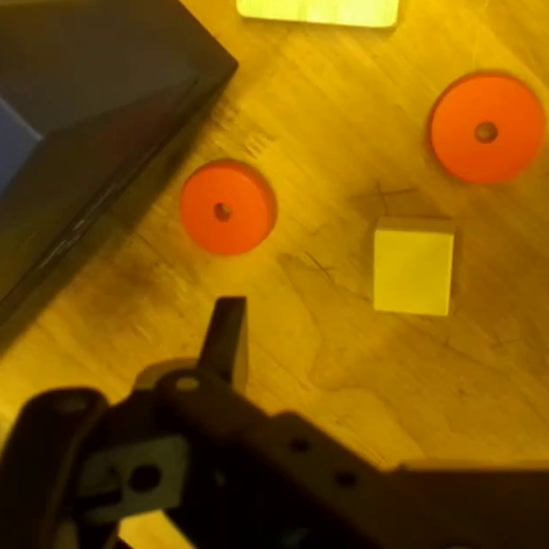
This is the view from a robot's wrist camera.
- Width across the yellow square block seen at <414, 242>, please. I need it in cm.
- 2.7 centimeters
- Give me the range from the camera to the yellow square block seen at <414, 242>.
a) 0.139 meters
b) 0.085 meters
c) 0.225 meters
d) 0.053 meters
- c
